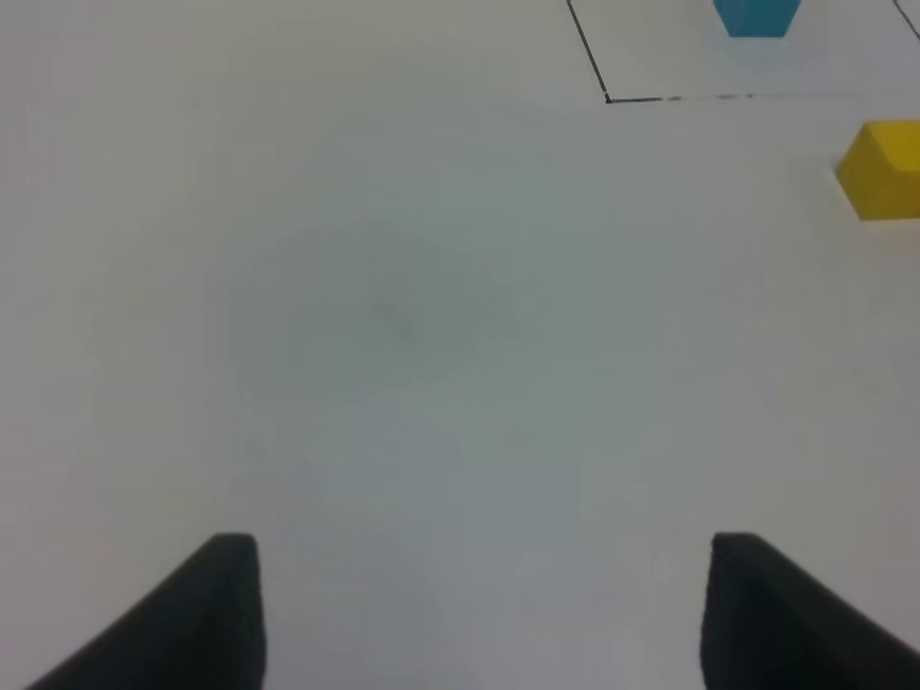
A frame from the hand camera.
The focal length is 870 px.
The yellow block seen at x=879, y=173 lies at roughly 469 millimeters from the camera.
